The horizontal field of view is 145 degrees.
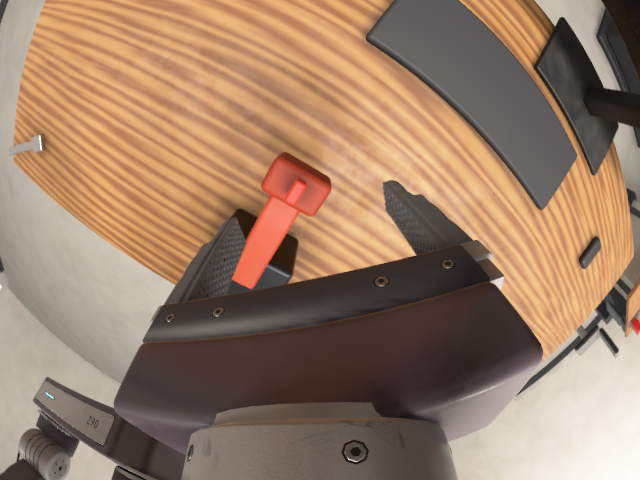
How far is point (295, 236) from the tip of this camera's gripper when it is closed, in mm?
246

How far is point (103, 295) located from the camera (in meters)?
1.632

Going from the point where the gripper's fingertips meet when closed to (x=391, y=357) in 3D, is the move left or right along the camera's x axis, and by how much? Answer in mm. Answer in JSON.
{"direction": "right", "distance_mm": 21}

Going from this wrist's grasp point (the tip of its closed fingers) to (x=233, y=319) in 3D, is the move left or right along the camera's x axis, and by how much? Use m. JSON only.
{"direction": "left", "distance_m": 0.019}

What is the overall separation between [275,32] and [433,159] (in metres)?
0.307

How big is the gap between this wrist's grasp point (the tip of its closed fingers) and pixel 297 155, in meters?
0.208

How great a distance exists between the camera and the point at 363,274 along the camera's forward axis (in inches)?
2.89

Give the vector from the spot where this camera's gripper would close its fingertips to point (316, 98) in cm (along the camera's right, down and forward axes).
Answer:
(0.2, -18.1, 13.5)

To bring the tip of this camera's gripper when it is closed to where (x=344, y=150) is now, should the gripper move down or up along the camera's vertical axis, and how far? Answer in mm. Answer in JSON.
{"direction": "up", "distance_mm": 113}

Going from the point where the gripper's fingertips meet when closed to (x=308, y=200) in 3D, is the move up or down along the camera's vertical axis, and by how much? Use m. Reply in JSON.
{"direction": "up", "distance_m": 0.023}

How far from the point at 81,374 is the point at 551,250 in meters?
5.086

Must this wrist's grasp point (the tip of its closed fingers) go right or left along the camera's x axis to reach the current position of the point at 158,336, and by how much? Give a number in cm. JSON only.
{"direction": "left", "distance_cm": 4.6}

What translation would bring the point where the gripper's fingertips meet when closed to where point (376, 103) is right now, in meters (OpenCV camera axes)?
(0.088, -0.177, 0.136)

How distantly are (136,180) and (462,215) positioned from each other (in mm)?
602

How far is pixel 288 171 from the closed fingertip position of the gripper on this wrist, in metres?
0.088

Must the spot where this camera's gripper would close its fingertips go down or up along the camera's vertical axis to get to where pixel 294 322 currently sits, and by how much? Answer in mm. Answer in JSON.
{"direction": "down", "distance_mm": 41}

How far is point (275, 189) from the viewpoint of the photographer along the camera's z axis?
0.856ft

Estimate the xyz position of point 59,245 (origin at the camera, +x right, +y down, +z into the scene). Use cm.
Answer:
(-233.1, 4.9, 139.1)

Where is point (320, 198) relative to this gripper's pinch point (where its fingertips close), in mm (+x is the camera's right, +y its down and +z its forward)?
(7, -24, 81)

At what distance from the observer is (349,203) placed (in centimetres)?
39.7
